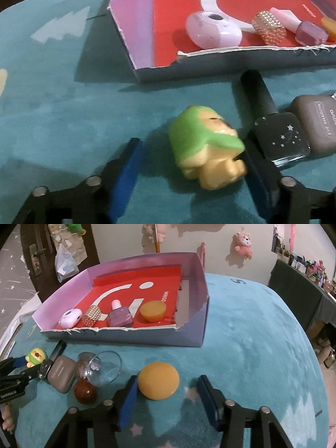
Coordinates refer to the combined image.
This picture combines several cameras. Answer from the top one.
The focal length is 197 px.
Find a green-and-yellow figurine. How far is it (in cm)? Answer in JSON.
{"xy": [207, 147], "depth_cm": 9.2}
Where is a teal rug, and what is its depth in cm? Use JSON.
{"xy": [32, 86], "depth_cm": 15.0}
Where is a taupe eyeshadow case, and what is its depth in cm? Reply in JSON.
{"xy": [320, 128], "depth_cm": 11.3}
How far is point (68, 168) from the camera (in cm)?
10.9
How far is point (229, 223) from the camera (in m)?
0.095
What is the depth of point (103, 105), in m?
0.141
